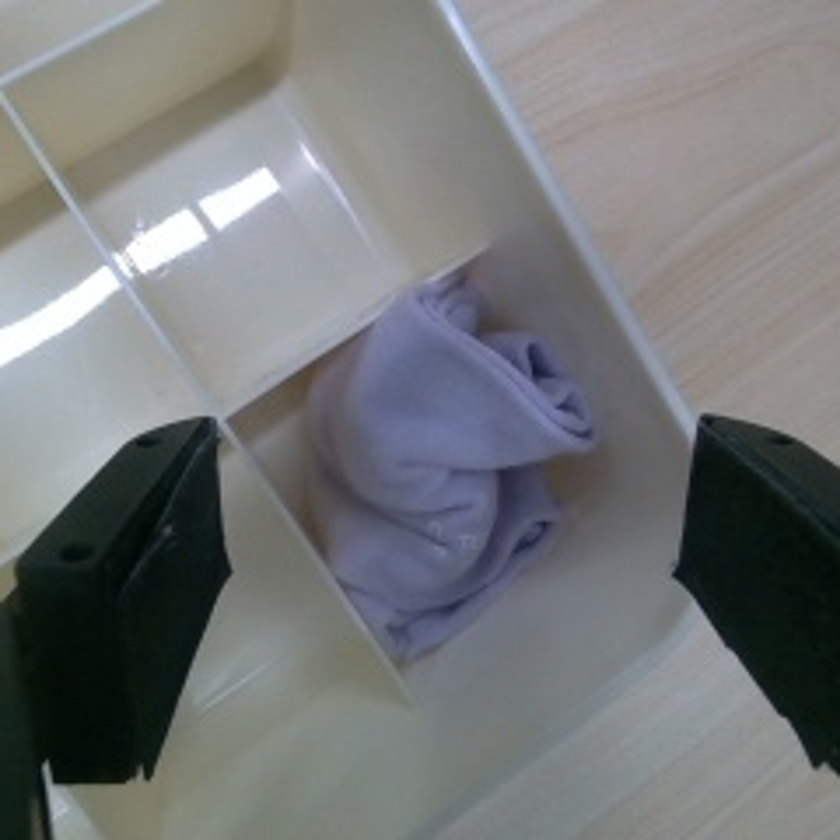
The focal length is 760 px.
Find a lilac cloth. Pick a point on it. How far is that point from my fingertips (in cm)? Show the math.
Where the fingertips would meet: at (446, 470), depth: about 11.4 cm
Lilac cloth: at (446, 467), depth: about 13.9 cm
Forward = object depth - fingertip depth = 13.9 - 11.4 = 2.5 cm
Right of the fingertips: about 0.2 cm
Down from the fingertips: about 0.1 cm
Total distance = sqrt(forward^2 + right^2 + down^2) = sqrt(2.5^2 + 0.2^2 + 0.1^2) = 2.5 cm
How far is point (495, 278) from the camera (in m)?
0.141
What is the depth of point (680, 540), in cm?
11.1
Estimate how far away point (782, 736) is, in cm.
21.5
